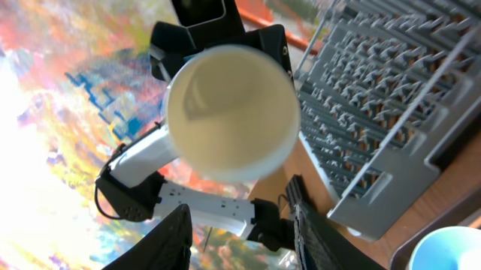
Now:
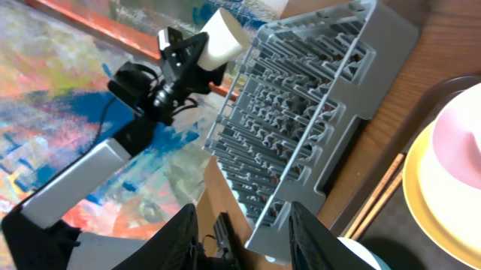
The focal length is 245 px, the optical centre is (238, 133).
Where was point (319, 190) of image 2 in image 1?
[431, 163]
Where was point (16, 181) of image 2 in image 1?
[113, 131]
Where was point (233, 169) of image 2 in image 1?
[311, 130]
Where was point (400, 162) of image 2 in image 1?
out of view
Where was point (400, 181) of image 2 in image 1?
out of view
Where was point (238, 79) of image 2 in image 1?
[321, 29]
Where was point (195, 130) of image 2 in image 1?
hidden
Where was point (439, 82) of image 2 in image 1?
out of view
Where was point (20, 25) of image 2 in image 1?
out of view
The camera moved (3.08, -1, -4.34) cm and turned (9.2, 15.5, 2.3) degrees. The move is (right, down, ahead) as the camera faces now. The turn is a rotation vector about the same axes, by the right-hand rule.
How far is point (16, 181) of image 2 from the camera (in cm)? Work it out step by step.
In image 1: (113, 131)
Lens distortion: small
Without the rotation = (113, 131) rotated by (-9.2, -15.5, -2.3) degrees = (11, 182)
Disparity in x = 11 - 16 = -5 px, too small to triangulate
Depth by eye: about 90.6 cm
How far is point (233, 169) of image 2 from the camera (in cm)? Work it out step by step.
In image 1: (311, 130)
Lens distortion: small
Without the rotation = (311, 130) rotated by (-9.2, -15.5, -2.3) degrees = (244, 168)
Disparity in x = 244 - 233 = 11 px
Pixels from centre = 244 - 238 = 6 px
Depth = (focal length * move right - pixels from centre * move ahead) / disparity = (245 * 3.08 - 6 * (-4.34)) / 11 = (754.6 - (-26.04)) / 11 = 780.64 / 11 = 71.0 cm
